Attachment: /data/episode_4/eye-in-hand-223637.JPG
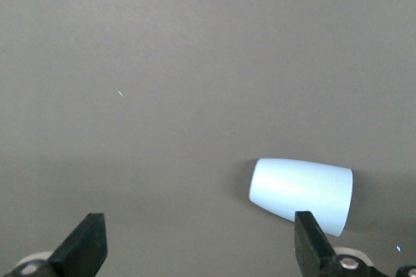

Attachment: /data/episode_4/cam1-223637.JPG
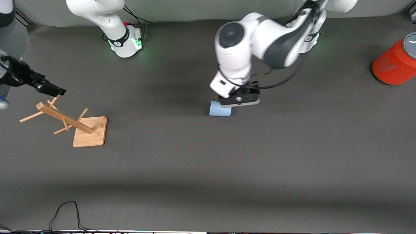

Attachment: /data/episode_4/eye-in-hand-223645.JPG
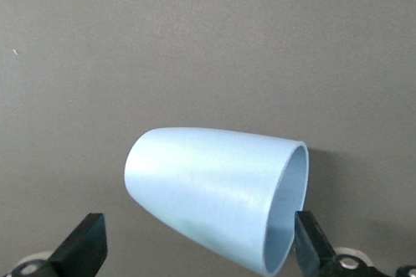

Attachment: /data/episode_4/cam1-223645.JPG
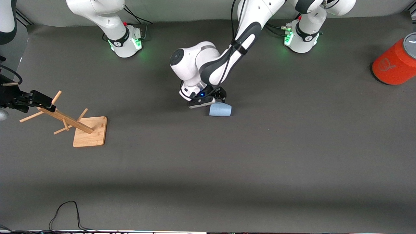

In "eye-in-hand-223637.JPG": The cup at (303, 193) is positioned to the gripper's right.
